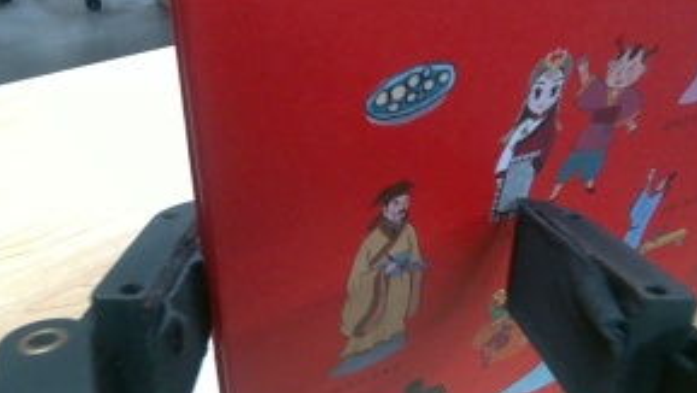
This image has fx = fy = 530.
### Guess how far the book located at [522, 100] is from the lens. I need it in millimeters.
around 86 millimeters

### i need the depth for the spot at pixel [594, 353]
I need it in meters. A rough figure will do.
around 0.08 meters

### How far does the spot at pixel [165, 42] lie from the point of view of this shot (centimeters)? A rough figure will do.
around 177 centimeters

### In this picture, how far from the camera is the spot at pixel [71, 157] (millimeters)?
around 346 millimeters

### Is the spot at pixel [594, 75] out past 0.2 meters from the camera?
no

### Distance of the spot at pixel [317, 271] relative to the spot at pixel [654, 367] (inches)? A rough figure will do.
around 2 inches

